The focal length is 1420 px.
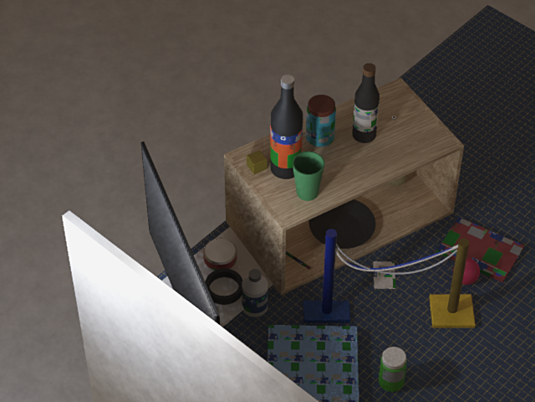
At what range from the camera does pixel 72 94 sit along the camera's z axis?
5.205 meters

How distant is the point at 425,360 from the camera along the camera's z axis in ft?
11.196

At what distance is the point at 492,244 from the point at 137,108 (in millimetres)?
1906

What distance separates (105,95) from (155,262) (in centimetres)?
80.9

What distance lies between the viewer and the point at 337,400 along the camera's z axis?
3288mm

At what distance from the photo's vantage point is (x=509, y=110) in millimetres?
3957

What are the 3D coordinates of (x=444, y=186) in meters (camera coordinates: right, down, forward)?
(0.458, -0.038, 3.675)

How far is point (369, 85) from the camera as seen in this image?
338.8 cm

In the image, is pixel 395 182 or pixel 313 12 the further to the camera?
pixel 313 12

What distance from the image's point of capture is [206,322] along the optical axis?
2.938 meters

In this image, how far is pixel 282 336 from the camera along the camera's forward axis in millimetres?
3406

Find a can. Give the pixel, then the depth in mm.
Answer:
(220, 254), 3576 mm

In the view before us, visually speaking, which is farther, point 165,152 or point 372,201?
point 165,152

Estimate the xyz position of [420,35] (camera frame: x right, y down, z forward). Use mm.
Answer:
(586, -631, 5416)

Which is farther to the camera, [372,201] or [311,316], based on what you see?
[372,201]

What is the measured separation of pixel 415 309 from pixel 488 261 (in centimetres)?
23.9

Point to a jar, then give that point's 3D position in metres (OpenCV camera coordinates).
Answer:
[392, 369], at (0.289, 0.390, 3.284)

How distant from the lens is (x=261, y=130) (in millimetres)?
5090

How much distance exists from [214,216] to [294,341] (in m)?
1.479
